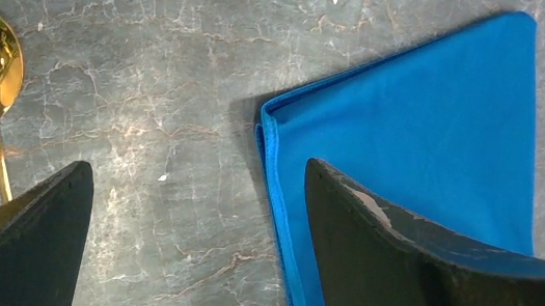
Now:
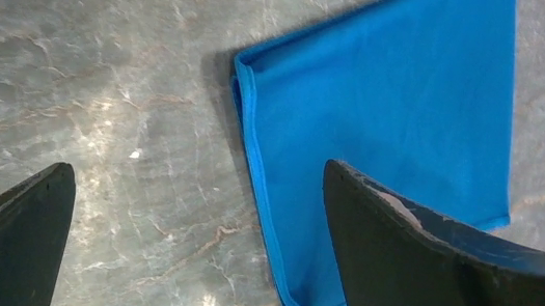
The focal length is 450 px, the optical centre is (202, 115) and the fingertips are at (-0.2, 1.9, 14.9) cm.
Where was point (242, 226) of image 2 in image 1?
[257, 254]
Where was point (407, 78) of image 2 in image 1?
[425, 125]
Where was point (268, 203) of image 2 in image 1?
[289, 238]
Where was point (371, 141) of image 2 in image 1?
[390, 182]
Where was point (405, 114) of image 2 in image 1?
[422, 160]
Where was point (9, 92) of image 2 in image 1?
[59, 113]
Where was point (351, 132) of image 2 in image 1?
[371, 173]
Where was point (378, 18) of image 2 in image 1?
[399, 67]
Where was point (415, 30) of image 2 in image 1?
[435, 81]
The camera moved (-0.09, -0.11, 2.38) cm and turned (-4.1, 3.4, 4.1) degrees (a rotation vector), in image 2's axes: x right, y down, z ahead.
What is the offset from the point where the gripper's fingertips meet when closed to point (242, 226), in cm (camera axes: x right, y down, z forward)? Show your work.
Match in image 1: (257, 254)
Lens distortion: small
Corrected for the turn = (257, 254) rotated by (4.1, -3.4, -4.1) degrees = (238, 216)
Shift in y = 216 - 226 = -10 px
Pixels from centre = 216 - 115 = 101 px
Depth = (focal length * move down - pixels from centre * move ahead) / shift = (450 * (-0.11) - 101 * 2.38) / (-10) = (-49.5 - 240.38) / (-10) = -289.88 / (-10) = 29.0 cm
Right of the camera = (x - centre x) * depth / focal length = (242 - 202) * 29.0 / 450 = 2.6 cm
Down from the camera = (y - centre y) * depth / focal length = (226 - 115) * 29.0 / 450 = 7.2 cm
Offset = (right, down, depth) - fingertips = (2.6, 7.2, 29.0) - (-0.2, 1.9, 14.9) = (2.8, 5.3, 14.1) cm
Is that point where the fingertips would close? no
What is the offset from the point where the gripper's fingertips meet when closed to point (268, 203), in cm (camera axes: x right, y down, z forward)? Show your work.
Match in image 1: (289, 238)
Lens distortion: small
Corrected for the turn = (289, 238) rotated by (4.1, -3.4, -4.1) degrees = (268, 198)
Shift in y = 198 - 203 = -5 px, too small to triangulate
Depth by eye: about 27.8 cm
Right of the camera = (x - centre x) * depth / focal length = (268 - 202) * 27.8 / 450 = 4.1 cm
Down from the camera = (y - centre y) * depth / focal length = (203 - 115) * 27.8 / 450 = 5.4 cm
Offset = (right, down, depth) - fingertips = (4.1, 5.4, 27.8) - (-0.2, 1.9, 14.9) = (4.3, 3.5, 12.9) cm
Is that point where the fingertips would close? no
